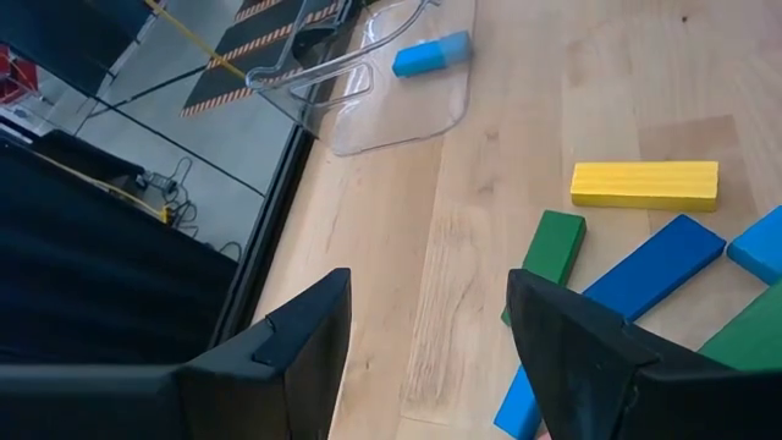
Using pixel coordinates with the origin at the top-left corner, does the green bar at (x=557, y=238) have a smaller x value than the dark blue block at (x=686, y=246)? Yes.
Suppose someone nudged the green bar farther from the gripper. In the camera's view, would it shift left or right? Right.
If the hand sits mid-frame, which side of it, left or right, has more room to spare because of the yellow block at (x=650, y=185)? Left.
